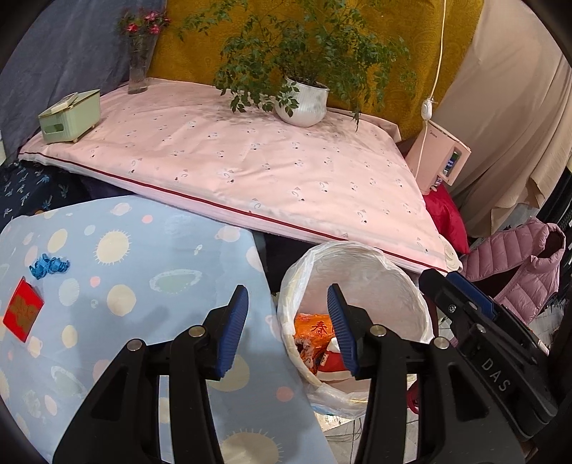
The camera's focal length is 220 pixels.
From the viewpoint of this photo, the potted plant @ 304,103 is 54 cm away.
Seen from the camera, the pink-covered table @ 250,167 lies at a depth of 40 cm.
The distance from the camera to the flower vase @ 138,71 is 59 cm.
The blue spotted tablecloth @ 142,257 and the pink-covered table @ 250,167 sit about 25 cm from each other.
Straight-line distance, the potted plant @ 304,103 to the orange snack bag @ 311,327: 57 cm.
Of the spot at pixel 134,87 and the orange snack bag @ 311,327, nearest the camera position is the orange snack bag @ 311,327.
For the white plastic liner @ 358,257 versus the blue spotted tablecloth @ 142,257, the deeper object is the white plastic liner.
